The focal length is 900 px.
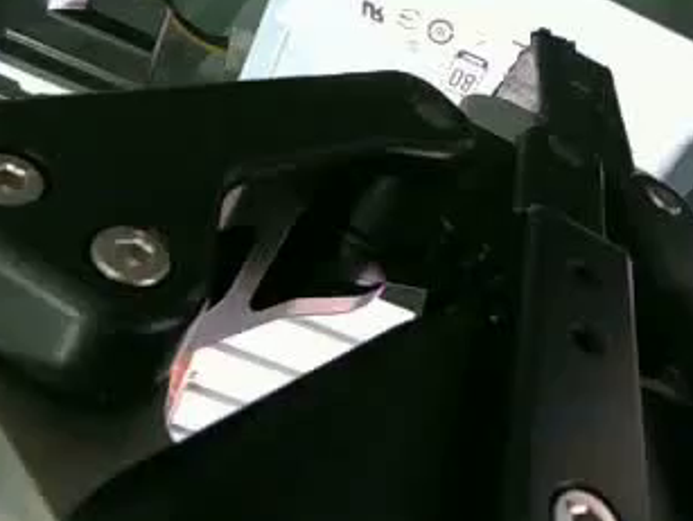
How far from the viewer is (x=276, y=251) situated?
109 mm

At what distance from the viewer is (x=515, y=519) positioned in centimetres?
6.5

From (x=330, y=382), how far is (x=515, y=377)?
0.053 ft

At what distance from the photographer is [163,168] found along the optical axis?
90 mm

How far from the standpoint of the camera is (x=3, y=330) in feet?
0.26

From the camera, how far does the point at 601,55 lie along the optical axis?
0.690 feet

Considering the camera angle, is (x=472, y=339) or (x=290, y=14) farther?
(x=290, y=14)

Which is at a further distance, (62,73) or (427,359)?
(62,73)

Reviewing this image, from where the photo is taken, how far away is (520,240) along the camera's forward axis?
0.10 meters

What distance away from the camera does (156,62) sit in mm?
238

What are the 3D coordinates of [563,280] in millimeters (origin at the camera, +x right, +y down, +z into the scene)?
(22, 2, 91)

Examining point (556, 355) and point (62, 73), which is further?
point (62, 73)

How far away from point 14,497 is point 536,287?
0.157 feet

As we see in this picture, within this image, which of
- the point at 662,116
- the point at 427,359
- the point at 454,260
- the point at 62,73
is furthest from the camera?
the point at 62,73

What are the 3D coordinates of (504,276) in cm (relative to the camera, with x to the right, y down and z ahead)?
(1.7, 0.2, 9.8)

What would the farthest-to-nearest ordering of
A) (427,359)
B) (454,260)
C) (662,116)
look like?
(662,116) > (454,260) > (427,359)

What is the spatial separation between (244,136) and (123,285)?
2.7 cm

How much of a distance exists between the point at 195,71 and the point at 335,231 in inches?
7.56

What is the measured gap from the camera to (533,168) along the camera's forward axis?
0.11 metres

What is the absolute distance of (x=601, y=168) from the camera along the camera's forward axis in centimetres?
12.1

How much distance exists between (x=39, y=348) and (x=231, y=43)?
241mm

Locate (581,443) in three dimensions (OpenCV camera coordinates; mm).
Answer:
(19, 15, 73)

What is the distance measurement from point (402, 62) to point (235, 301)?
0.13 m
